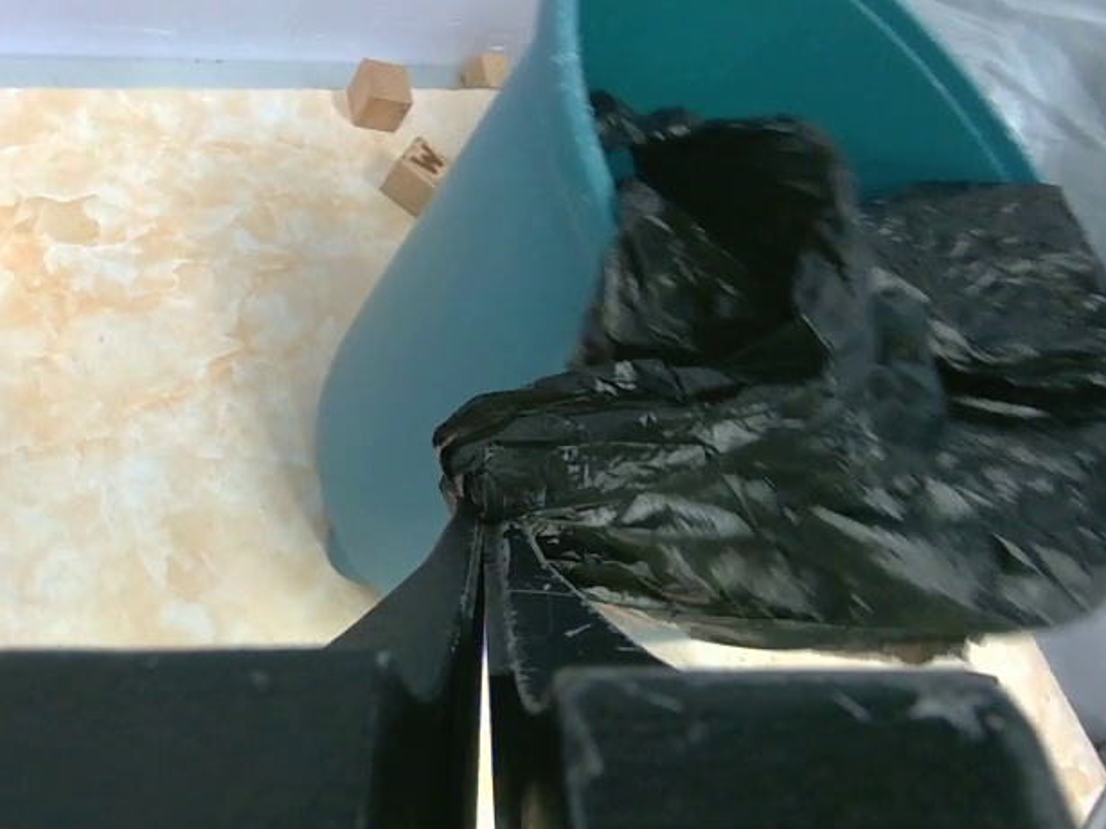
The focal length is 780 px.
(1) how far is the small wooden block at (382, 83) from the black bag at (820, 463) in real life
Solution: Estimated: 431 millimetres.
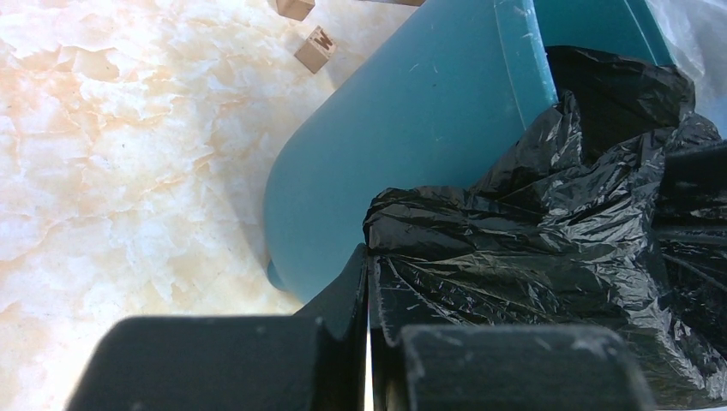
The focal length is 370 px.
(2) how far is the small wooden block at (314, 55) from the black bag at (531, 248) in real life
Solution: Estimated: 345 millimetres.
